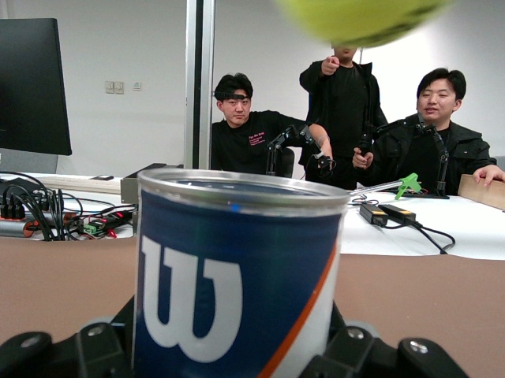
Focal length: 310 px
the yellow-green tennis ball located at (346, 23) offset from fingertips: 7.7 cm to the right, 18.1 cm up, 7.5 cm forward
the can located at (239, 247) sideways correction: 0.6 cm to the right
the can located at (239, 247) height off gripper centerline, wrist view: 5.5 cm up
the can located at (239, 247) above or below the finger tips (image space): above
